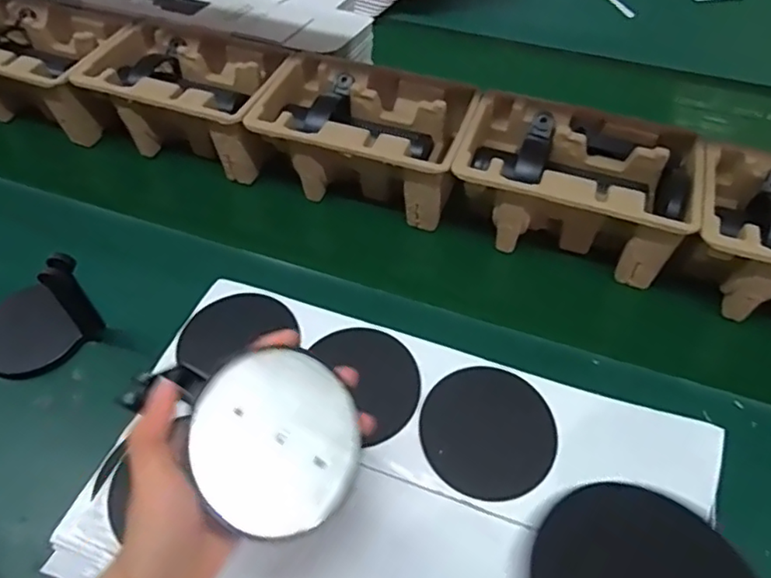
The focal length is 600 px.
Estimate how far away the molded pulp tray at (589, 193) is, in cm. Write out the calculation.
Endpoints: (451, 165), (701, 222)
Physical size ≈ 26.6 cm
Size in pixels = √((701 - 451)² + (222 - 165)²) = 256 px
Depth = focal length · physical size / size in pixels = 600 · 26.6 / 256 = 62.3 cm
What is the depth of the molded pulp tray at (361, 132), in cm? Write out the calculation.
Endpoints: (243, 123), (453, 178)
Physical size ≈ 24.5 cm
Size in pixels = √((453 - 243)² + (178 - 123)²) = 217 px
Depth = focal length · physical size / size in pixels = 600 · 24.5 / 217 = 67.7 cm
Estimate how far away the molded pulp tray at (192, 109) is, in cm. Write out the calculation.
Endpoints: (72, 84), (259, 137)
Physical size ≈ 23.5 cm
Size in pixels = √((259 - 72)² + (137 - 84)²) = 194 px
Depth = focal length · physical size / size in pixels = 600 · 23.5 / 194 = 72.7 cm
